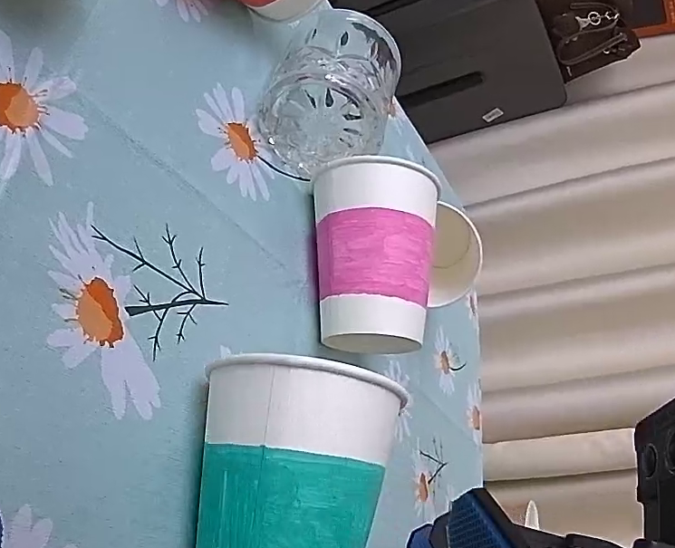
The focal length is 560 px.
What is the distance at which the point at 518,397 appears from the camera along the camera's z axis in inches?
39.15

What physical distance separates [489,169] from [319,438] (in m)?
1.256

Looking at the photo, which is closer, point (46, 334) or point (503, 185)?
point (46, 334)

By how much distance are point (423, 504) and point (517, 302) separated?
2.657ft

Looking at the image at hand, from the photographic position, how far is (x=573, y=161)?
123.1 centimetres

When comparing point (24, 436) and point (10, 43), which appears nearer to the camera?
point (24, 436)

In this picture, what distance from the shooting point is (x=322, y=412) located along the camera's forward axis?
172 millimetres

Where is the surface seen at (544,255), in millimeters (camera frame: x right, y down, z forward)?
(458, -48, 1180)

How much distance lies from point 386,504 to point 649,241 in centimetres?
100.1

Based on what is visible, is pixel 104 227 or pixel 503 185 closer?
pixel 104 227

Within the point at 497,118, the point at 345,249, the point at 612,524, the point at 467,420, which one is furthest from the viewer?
the point at 497,118

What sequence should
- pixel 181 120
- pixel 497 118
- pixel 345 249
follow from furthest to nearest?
pixel 497 118 → pixel 345 249 → pixel 181 120

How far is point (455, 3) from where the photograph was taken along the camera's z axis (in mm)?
1114

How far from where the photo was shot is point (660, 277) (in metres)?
0.988

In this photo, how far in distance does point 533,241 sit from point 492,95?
0.359m

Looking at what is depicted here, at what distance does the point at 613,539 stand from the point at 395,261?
0.877 metres

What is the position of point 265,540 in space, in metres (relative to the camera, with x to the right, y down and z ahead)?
(-0.020, 0.084, 0.161)

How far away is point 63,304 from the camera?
159mm

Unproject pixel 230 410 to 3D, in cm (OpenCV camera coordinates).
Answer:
(-3.5, 4.5, 17.8)

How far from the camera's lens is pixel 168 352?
0.197 metres

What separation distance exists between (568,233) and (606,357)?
315mm

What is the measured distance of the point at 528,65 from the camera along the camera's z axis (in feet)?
3.891

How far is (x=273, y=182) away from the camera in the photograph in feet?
0.976
